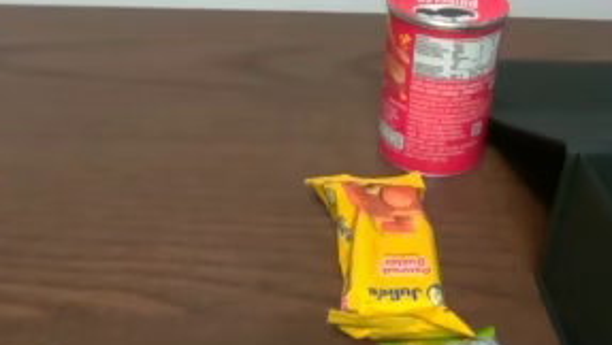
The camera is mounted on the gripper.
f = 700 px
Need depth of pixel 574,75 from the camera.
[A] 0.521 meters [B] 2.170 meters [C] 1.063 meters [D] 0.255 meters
A
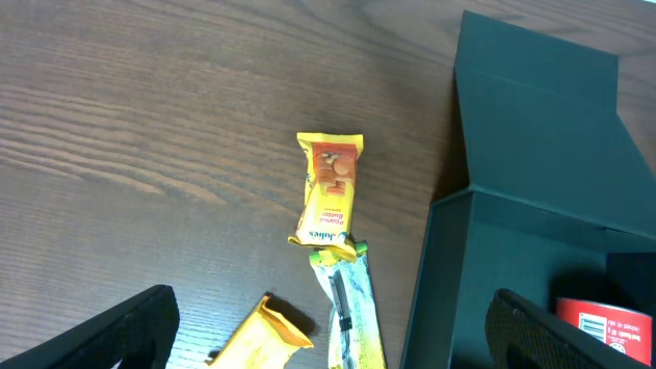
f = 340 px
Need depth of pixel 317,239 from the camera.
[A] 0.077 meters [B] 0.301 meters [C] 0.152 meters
B
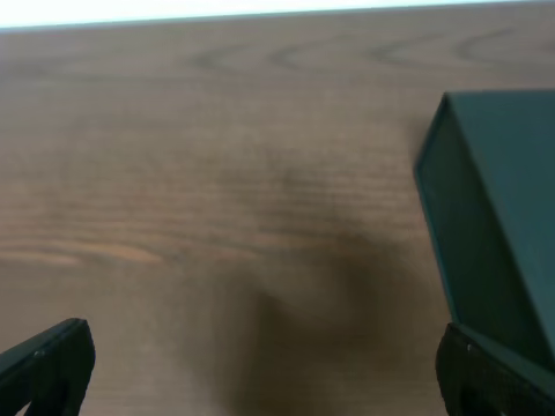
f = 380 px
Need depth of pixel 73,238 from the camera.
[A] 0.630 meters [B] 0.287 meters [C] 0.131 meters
B
